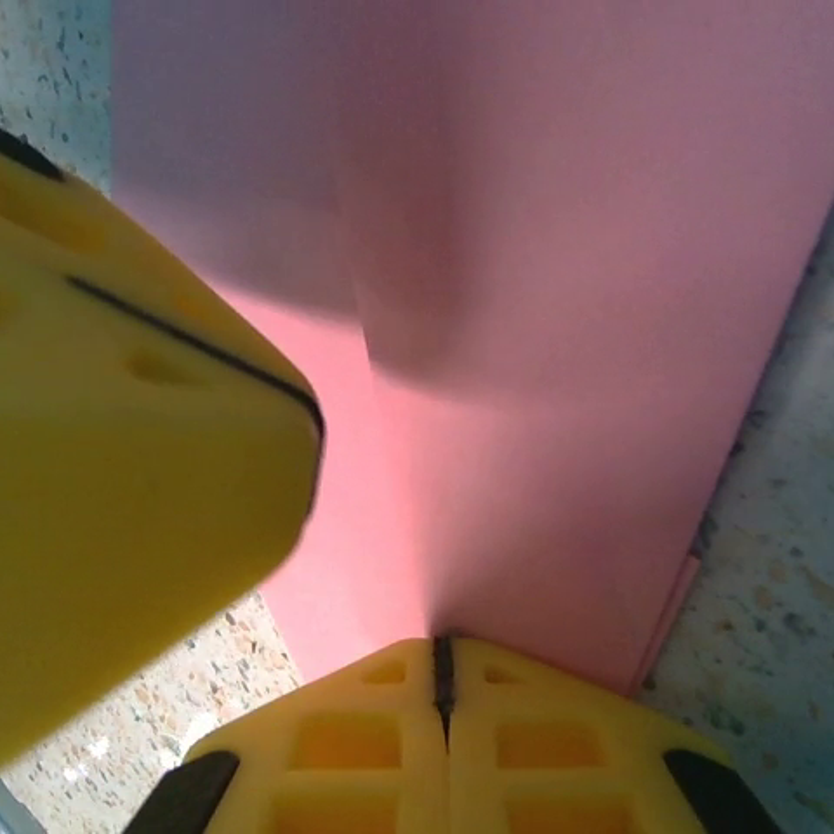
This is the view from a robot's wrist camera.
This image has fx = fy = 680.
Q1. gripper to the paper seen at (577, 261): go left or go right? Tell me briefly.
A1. From the hand's current position, the paper seen at (577, 261) is to the right.

